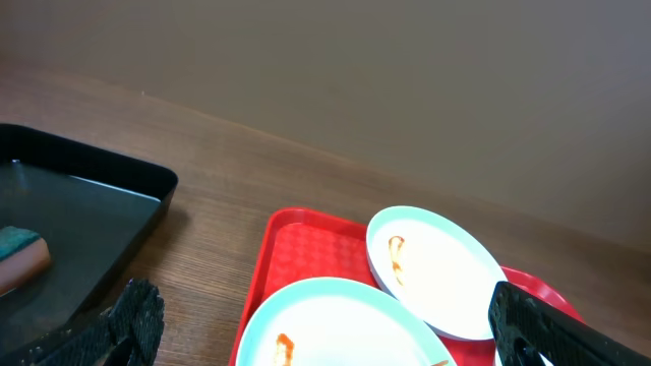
Compared with the surface at (263, 21), is the surface at (564, 117) farther from the camera? (yes/no)
Yes.
please estimate depth for the surface at (315, 159)
Report lengths in centimeters. A rough figure will do. Reply in plain English.
Roughly 58 centimetres.
How far off is the surface at (596, 45) from whoever took this picture? Report lengths in centimeters. A rough figure will do. Reply in plain English.
That's 53 centimetres.
Tell me: the surface at (282, 200) or the surface at (355, 164), which is nearer the camera? Reply in plain English.
The surface at (282, 200) is in front.
Can you tell how far the surface at (25, 107) is from the camera? Report lengths in centimeters. A rough figure will do. Reply in plain English.
42 centimetres from the camera.
